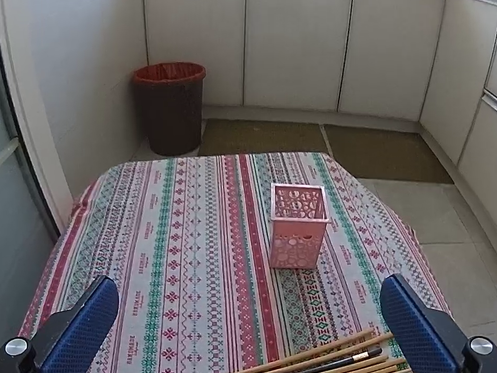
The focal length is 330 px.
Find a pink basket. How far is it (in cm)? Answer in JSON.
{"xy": [299, 207], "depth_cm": 47.6}
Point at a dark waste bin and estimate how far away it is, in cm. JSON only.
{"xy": [167, 91], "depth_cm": 100.3}
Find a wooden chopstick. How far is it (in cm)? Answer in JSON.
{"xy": [354, 338], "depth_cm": 36.9}
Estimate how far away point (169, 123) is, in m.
1.092
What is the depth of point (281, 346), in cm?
36.7
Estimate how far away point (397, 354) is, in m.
0.349
